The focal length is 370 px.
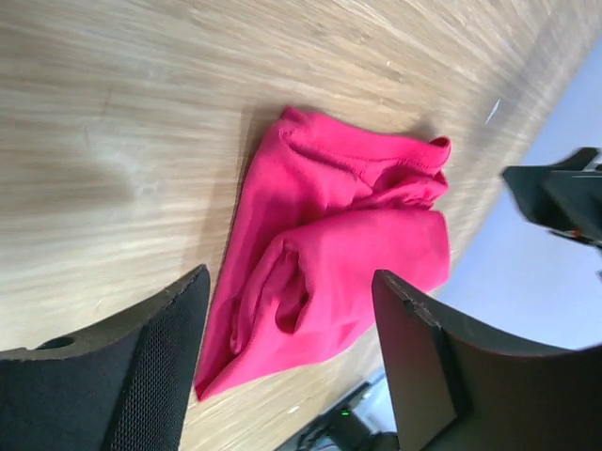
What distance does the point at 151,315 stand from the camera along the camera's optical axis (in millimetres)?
92

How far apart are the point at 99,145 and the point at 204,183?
0.168ft

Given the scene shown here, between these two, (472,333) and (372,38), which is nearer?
(472,333)

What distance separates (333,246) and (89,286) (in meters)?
0.124

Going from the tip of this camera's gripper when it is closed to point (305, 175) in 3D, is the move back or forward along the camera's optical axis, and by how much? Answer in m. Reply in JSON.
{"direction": "forward", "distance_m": 0.048}

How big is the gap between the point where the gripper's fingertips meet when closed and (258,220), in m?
0.058

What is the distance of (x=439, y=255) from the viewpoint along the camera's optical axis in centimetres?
31.0

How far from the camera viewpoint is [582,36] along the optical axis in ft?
1.637

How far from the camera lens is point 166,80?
5.32 inches

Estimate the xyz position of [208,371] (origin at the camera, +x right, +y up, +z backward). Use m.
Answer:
(-0.064, -0.099, -0.253)

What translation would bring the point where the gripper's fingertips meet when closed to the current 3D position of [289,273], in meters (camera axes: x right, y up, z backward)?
(-0.004, -0.008, -0.060)

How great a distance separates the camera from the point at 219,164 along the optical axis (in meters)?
0.174

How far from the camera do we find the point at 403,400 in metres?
0.107

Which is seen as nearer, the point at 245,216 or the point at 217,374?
the point at 245,216

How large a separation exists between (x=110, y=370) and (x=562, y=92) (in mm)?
736

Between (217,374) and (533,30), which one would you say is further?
(533,30)

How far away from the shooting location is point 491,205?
26.27 inches

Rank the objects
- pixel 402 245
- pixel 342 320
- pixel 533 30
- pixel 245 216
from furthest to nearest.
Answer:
pixel 533 30
pixel 402 245
pixel 342 320
pixel 245 216

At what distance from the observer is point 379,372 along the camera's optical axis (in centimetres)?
76.8

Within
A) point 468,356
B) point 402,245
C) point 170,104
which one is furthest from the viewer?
point 402,245

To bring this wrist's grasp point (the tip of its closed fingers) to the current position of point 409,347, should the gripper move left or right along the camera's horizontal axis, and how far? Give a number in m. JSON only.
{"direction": "right", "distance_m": 0.033}

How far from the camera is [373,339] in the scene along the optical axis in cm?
58.0

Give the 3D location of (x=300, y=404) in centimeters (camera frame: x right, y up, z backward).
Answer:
(-0.2, -23.4, -48.6)

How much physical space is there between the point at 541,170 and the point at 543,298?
0.420 m

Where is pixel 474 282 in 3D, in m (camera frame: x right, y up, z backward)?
(0.356, -0.113, -0.759)

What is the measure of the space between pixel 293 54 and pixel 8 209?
12.8cm

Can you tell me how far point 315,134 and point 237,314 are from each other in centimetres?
11.8
